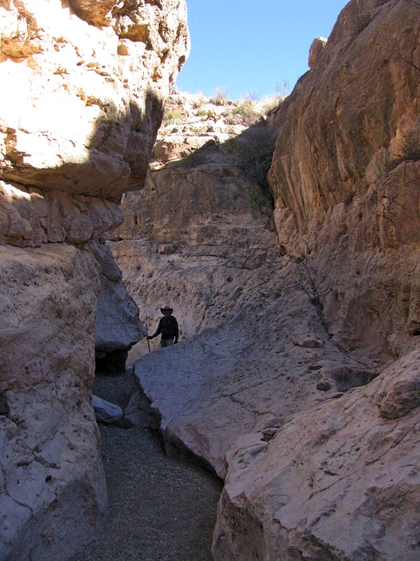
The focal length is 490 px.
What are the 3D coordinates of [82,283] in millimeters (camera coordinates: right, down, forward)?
(-1278, 32, 4945)

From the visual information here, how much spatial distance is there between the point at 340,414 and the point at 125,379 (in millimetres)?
6103

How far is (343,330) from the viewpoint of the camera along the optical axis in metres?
6.80

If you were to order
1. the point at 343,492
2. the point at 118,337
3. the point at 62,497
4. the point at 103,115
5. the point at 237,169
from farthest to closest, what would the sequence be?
the point at 237,169
the point at 118,337
the point at 103,115
the point at 62,497
the point at 343,492

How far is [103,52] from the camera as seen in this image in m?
5.21

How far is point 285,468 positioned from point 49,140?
11.3 feet

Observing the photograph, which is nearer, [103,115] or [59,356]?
[59,356]

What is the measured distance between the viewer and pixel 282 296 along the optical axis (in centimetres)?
827

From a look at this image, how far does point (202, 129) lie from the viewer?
13.0 m

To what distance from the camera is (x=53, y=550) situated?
3.49 metres

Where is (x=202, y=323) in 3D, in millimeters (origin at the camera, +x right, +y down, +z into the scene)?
(-142, 861, 9852)

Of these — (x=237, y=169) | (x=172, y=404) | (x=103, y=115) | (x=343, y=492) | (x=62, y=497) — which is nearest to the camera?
(x=343, y=492)

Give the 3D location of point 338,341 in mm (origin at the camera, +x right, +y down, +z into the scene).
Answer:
(1744, 827, 6691)

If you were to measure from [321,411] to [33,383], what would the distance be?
89.8 inches

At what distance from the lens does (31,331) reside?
385cm

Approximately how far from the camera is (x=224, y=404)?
5.86 meters

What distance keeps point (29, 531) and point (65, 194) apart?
10.5ft

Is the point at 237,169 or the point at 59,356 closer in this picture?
the point at 59,356

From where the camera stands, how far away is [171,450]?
5.55 m

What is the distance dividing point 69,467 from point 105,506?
0.58 meters

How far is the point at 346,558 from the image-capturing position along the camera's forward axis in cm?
232

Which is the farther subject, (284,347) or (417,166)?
(284,347)

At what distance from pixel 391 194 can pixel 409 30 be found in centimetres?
203
